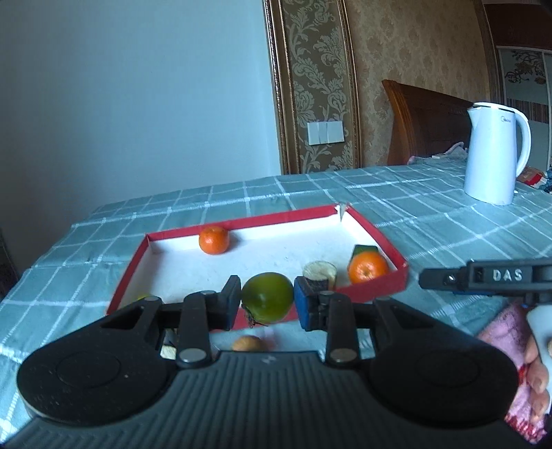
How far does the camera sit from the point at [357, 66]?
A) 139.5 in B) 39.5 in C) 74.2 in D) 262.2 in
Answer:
B
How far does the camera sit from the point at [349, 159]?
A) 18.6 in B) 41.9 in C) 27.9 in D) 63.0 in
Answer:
B
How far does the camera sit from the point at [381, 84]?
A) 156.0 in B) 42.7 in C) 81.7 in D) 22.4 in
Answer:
B
